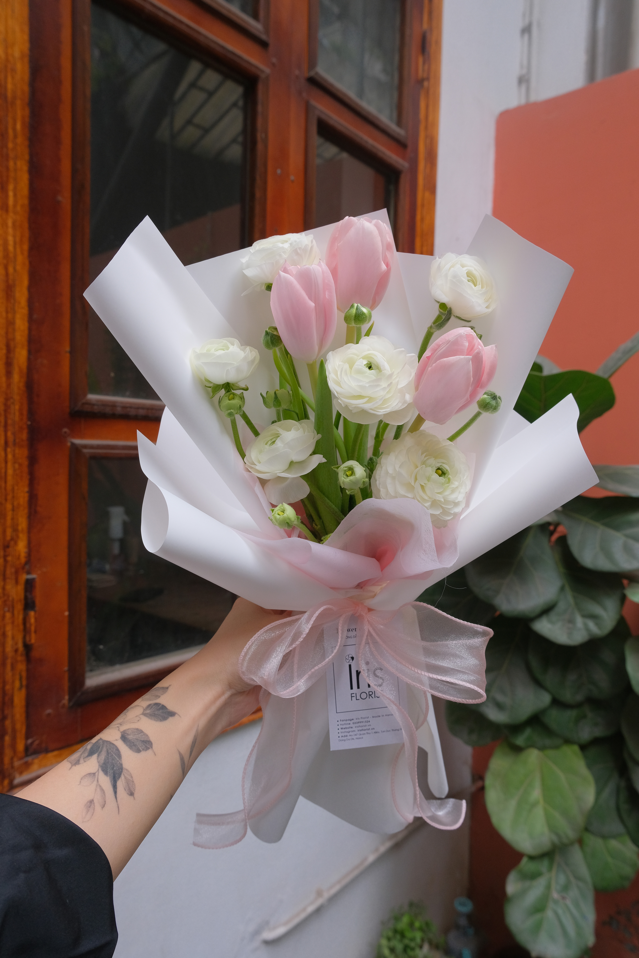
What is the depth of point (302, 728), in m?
0.426
